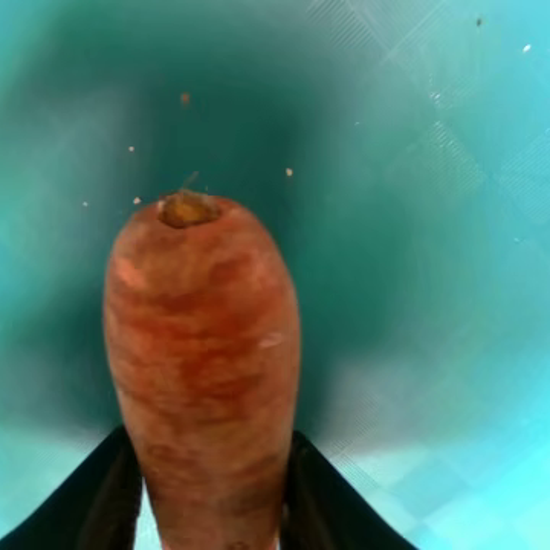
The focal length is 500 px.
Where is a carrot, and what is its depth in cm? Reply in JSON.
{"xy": [199, 304], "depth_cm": 6.4}
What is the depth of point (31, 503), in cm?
10.3
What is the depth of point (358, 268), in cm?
8.2
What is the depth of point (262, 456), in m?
0.074
